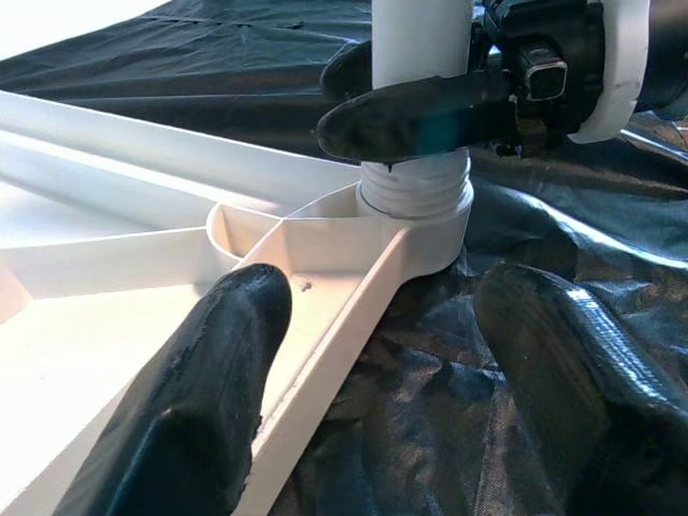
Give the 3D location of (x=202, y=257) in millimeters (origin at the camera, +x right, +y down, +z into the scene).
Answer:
(-65, 0, 196)

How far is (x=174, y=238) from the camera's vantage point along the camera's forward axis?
190 mm

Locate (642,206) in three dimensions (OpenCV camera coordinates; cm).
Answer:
(15.3, -2.6, 22.7)

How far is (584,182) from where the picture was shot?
0.245m

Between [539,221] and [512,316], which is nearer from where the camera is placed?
[512,316]

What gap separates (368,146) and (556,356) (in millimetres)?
107

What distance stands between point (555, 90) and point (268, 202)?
14.9 centimetres

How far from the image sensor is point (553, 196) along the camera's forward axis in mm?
238

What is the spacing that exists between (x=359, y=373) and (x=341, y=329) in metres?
0.035

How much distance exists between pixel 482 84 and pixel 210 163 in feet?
0.523

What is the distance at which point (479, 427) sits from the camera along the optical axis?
14.7 cm

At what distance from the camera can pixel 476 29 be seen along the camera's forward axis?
0.154m

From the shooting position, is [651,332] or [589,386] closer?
[589,386]

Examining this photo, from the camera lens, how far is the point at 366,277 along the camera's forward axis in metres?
0.155

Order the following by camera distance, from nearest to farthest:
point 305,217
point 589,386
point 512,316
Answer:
point 589,386, point 512,316, point 305,217

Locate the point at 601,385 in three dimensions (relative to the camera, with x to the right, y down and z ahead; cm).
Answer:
(3.5, 1.8, 6.0)

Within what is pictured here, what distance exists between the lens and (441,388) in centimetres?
15.9

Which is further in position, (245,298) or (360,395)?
(360,395)

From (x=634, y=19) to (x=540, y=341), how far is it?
0.368 feet

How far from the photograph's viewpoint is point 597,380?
0.201 ft

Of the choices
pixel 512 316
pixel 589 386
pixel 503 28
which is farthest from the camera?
pixel 503 28

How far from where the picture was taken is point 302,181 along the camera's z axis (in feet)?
0.731

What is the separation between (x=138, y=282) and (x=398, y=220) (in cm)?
12.5
